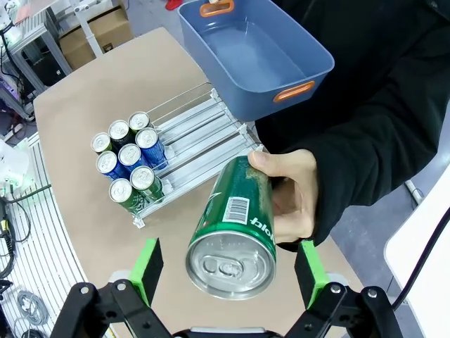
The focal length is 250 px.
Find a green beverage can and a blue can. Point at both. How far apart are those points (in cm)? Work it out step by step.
Green beverage can: pixel (145, 182), depth ≈ 50.1 cm
Blue can: pixel (148, 140), depth ≈ 53.5 cm
Gap in the image plane ≈ 9.2 cm
Depth gap = 53.5 - 50.1 = 3.4 cm
Distance = sqrt(gap in the image plane^2 + depth gap^2) = sqrt(9.2^2 + 3.4^2) = 9.8 cm
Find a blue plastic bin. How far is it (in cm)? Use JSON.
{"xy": [261, 60], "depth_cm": 47.6}
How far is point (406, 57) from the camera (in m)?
0.336
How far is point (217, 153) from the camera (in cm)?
67.1
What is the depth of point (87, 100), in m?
0.742
